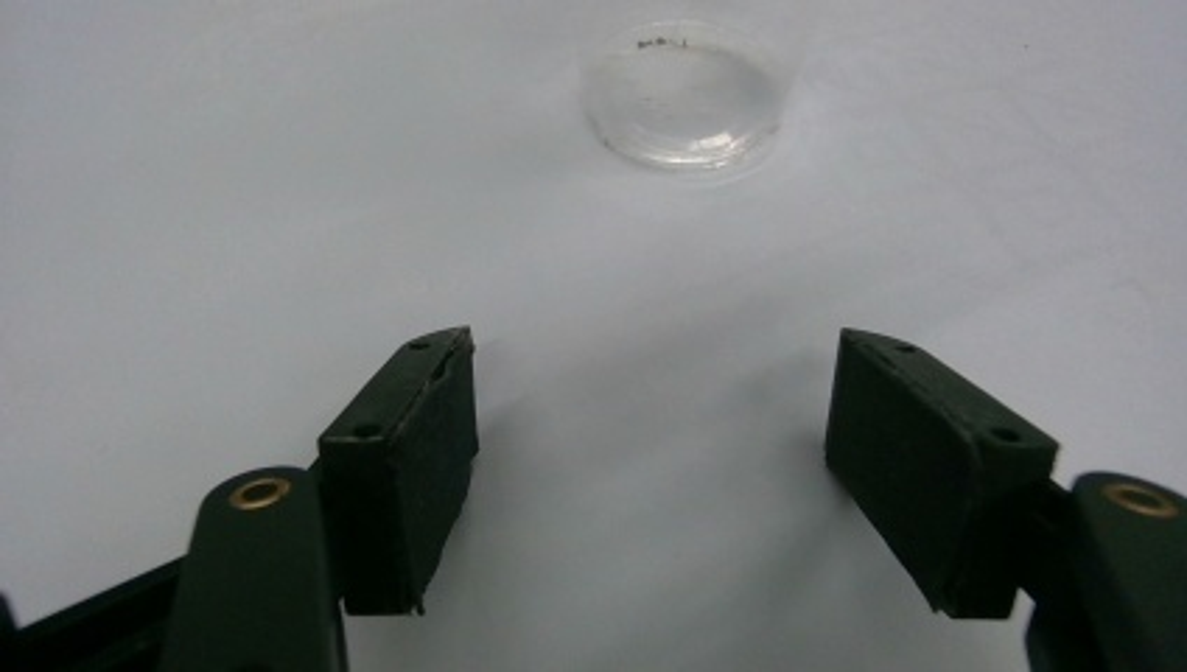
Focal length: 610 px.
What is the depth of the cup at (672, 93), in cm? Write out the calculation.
True span ≈ 5.1 cm
Opposite edges: (584, 76), (779, 115)
Span in the image = sqrt((779 - 584)^2 + (115 - 76)^2) = 199 px
Distance from the camera = focal length * true span / span in the image = 610 * 5.1 / 199 = 15.6 cm
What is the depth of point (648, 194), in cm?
14.1
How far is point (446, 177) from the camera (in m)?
0.145
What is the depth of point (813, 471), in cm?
11.0
